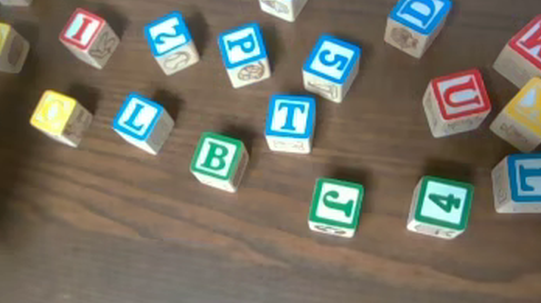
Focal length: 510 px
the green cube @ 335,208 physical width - 3.1 cm
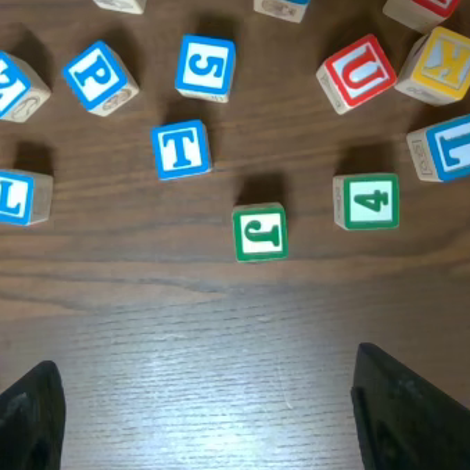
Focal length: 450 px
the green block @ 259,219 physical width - 2.9 cm
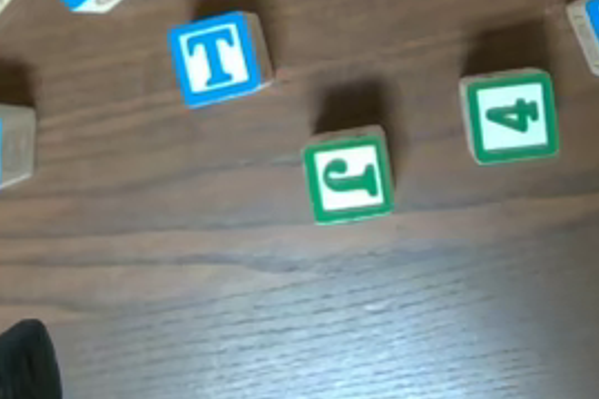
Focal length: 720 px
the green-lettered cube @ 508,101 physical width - 3.1 cm
